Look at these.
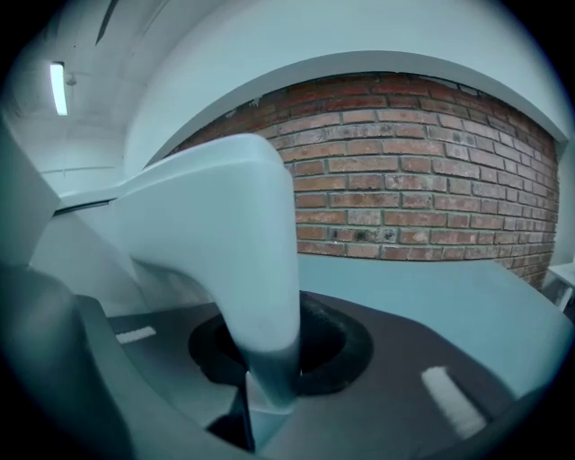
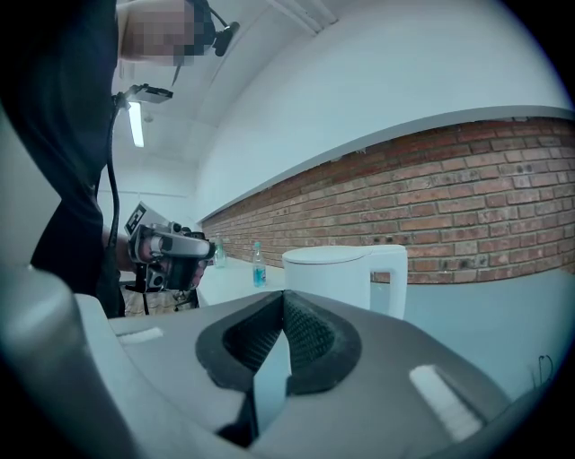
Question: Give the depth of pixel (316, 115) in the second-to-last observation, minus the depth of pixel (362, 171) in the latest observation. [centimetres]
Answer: -21.2 cm

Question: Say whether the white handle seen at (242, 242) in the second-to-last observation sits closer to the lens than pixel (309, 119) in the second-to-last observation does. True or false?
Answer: True

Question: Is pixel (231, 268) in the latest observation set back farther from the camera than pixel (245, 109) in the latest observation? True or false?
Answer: False

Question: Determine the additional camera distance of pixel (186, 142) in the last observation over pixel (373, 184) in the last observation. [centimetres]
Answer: About 173.1 cm

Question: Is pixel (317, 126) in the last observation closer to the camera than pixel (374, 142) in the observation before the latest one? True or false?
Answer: False

